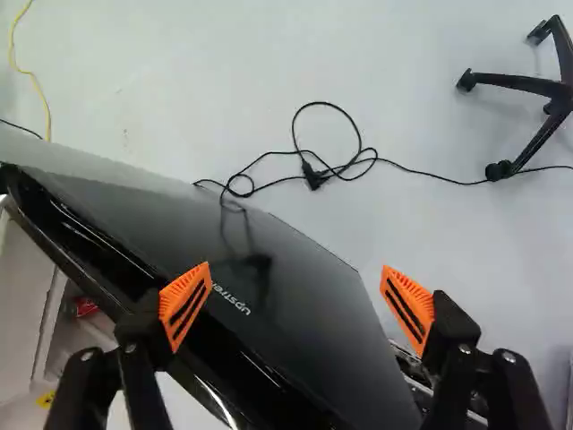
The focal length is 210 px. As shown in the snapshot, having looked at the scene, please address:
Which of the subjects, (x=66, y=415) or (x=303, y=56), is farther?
(x=303, y=56)

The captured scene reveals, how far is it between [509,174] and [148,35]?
1.822 m

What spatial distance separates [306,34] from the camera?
95.8 cm

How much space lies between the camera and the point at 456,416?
0.255 feet

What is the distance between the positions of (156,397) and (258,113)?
1086 millimetres

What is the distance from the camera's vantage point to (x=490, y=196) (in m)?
0.819

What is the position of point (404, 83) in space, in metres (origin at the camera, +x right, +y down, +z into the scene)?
(0.451, -0.580, 0.878)

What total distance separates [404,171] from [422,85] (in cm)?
36.0

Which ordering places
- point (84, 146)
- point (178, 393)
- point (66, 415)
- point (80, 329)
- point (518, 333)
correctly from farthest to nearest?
point (84, 146)
point (178, 393)
point (518, 333)
point (80, 329)
point (66, 415)

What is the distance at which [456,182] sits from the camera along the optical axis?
0.840m

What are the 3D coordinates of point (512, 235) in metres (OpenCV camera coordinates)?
(0.830, 0.043, 0.803)

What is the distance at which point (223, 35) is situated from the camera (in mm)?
1038

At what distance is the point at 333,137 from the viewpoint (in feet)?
3.037

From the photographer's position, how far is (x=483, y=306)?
0.812 meters

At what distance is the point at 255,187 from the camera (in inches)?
38.88

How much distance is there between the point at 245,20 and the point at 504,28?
112.1 centimetres

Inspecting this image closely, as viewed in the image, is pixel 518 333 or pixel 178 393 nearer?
pixel 518 333

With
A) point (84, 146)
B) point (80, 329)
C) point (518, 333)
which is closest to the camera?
point (80, 329)

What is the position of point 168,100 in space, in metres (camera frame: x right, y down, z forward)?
(-0.651, -0.634, 1.092)

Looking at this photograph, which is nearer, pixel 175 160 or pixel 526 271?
pixel 526 271

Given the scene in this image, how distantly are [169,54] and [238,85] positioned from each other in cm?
45.5

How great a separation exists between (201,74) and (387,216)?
3.664ft

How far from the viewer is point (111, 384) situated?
4.18 inches
